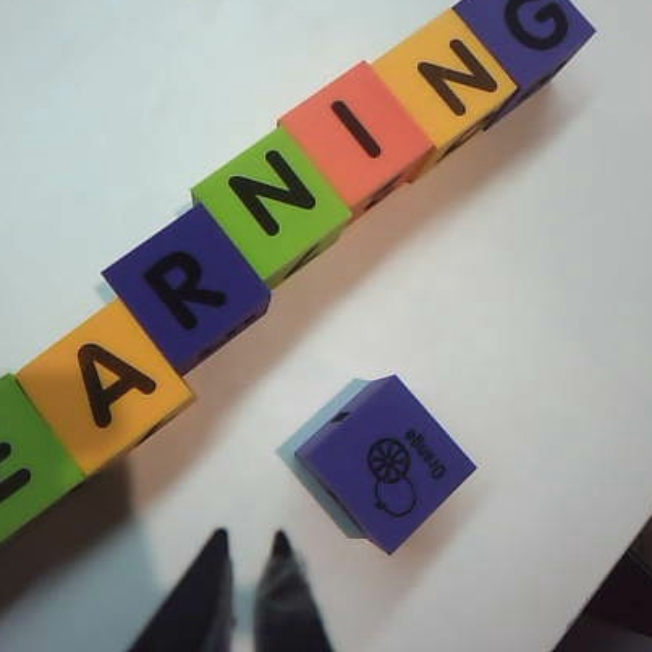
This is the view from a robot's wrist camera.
(1) Does the yellow block at 104,385 fall inside the left half of the frame?
A) yes
B) no
Solution: A
(2) Which way would a fan aimed from the yellow block at 104,385 at the purple block at 384,458 push the air, right or left as seen by the camera?
A) right
B) left
Solution: A
